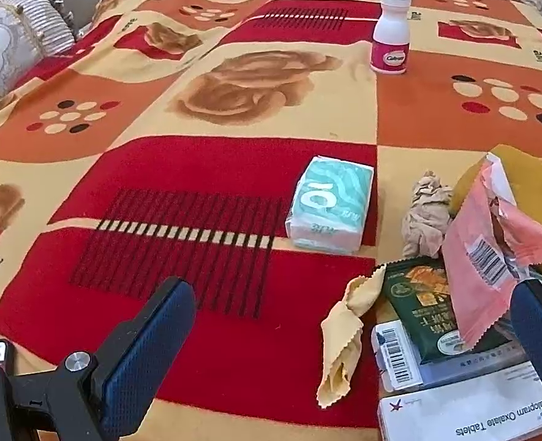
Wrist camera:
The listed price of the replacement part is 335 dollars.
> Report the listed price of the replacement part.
335 dollars
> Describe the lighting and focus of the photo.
Evenly lit and mostly in focus
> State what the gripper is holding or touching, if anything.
The gripper does not appear to be holding anything.
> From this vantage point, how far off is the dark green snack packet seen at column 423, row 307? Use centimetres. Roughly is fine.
20 centimetres.
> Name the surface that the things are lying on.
A colourful patterned bedspread
